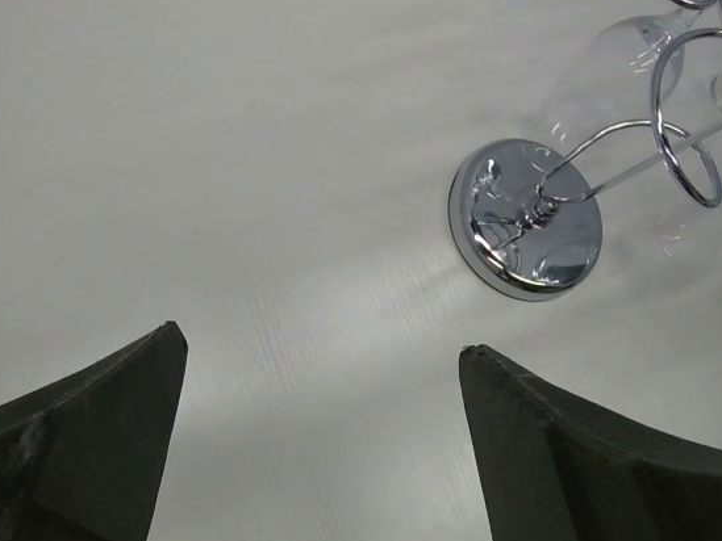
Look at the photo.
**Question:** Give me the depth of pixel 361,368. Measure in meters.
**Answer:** 0.386 m

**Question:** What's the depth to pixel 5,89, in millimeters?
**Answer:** 364 mm

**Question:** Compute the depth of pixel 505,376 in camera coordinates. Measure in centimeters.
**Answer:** 11.1 cm

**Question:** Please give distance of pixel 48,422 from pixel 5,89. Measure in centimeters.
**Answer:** 37.3 cm

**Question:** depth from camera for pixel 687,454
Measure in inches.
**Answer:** 2.7 in

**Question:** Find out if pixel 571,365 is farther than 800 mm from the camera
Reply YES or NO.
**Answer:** NO

